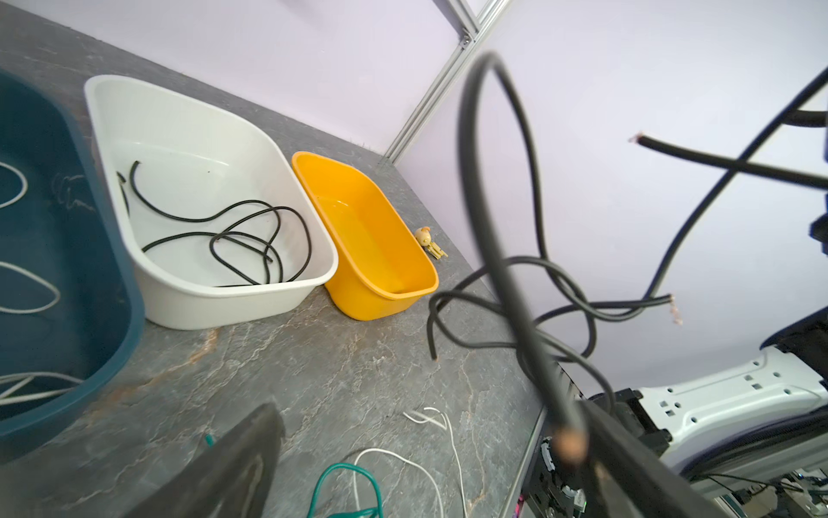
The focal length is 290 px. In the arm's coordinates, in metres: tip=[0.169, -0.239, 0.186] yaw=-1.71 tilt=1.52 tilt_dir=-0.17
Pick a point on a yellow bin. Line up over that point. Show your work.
Yellow bin: pixel (372, 242)
Where the gripper would land: (417, 423)
Offset right in the image ≈ 0.028 m (measured in the arm's xy plane; from this camera angle, the point appears left of the landing spot)
Offset up in the image ≈ 0.382 m
Image right, in the arm's axes = (cos(yaw), sin(yaw)) = (cos(-1.71), sin(-1.71)) = (-0.139, -0.990)
Image up, in the arm's axes = (-sin(yaw), cos(yaw)) = (0.990, -0.139)
Move = offset right × image right + offset up × image up = 0.028 × (-0.139, -0.990) + 0.382 × (0.990, -0.139) = (0.374, -0.081) m
New position = tip + move = (0.169, -0.239) + (0.374, -0.081) = (0.543, -0.320) m
Distance to move = √(0.374² + (-0.081)²) = 0.383 m
Already lined up (within 0.02 m)? 0.383 ≥ 0.02, so no
